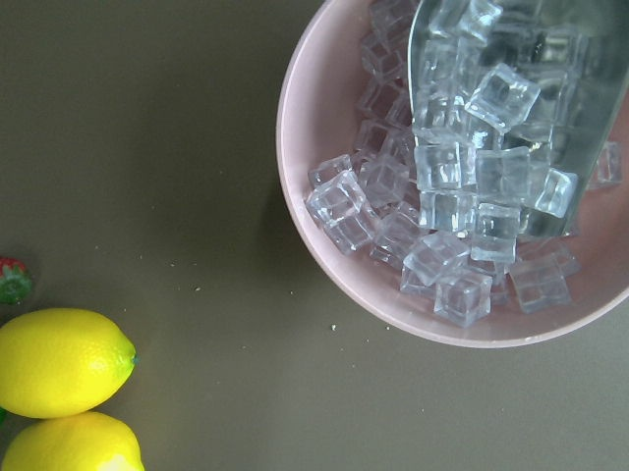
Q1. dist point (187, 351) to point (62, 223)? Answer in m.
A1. roughly 0.126m

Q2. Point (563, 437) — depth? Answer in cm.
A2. Depth: 30.4cm.

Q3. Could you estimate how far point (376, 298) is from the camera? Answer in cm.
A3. Its depth is about 22.8cm.

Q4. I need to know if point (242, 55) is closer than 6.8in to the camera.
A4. no

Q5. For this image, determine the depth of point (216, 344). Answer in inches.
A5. 12.4in, roughly.

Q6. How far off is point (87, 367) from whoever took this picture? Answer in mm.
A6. It's about 266mm away.

